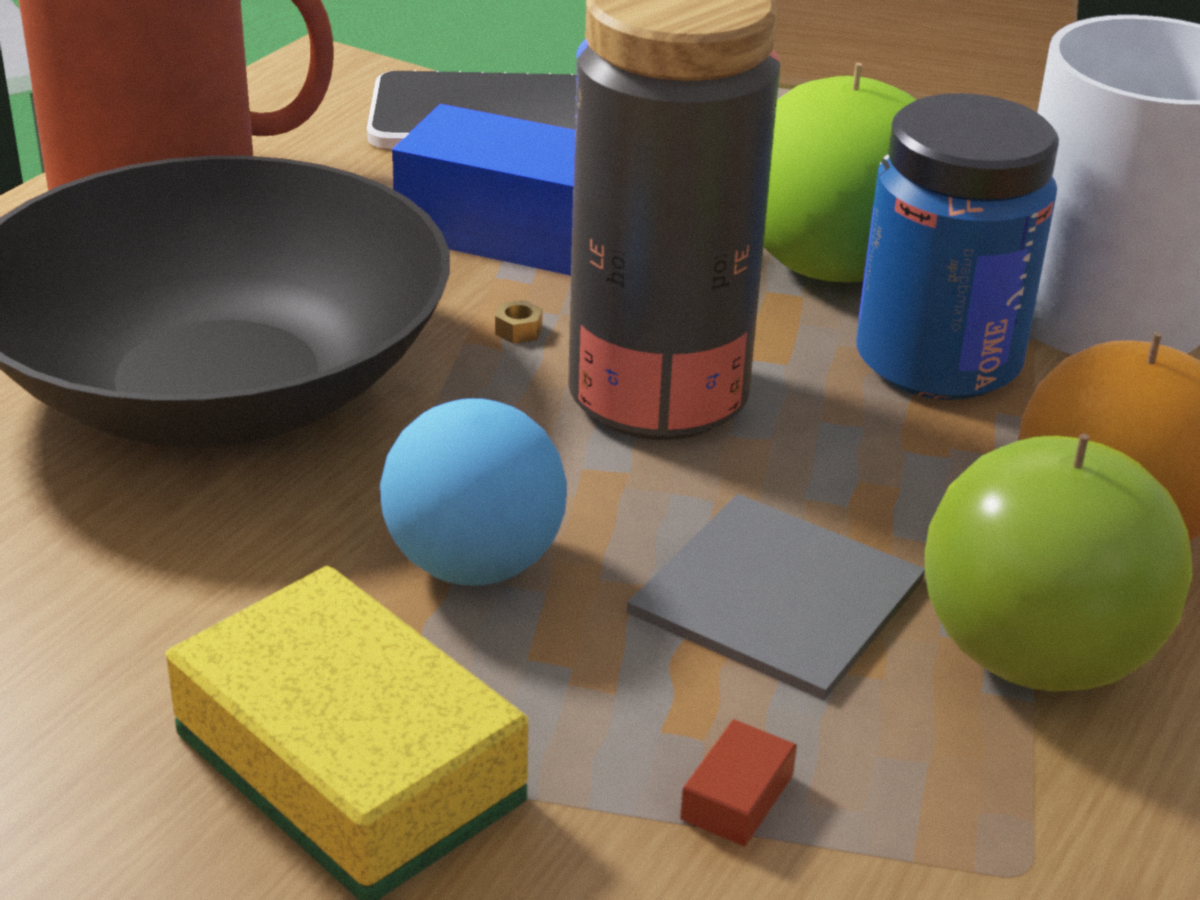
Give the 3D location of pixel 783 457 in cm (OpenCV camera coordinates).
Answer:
(6.3, 0.3, 63.8)

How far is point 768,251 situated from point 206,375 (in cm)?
22.1

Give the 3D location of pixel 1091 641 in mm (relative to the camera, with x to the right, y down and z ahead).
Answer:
(134, 52, 508)

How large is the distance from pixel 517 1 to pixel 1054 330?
282.2 cm

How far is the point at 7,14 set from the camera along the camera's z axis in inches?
83.16

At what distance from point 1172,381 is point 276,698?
0.28m

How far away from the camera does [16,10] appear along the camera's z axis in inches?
83.56

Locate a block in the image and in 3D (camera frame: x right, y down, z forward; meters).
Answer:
(738, 782), at (0.037, 0.088, 0.494)

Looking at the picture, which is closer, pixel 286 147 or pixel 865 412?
pixel 865 412

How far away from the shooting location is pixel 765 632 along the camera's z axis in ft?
1.83

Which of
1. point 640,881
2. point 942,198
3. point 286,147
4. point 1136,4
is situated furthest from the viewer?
point 1136,4

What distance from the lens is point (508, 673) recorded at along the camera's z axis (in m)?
0.55

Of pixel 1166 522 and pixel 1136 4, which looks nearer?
pixel 1166 522

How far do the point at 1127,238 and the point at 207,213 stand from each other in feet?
1.11

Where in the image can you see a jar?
[670, 210]

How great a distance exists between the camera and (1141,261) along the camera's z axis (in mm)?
669

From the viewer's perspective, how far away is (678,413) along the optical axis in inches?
24.86

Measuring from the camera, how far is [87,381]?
25.72 inches

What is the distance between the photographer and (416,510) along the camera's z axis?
0.55 meters
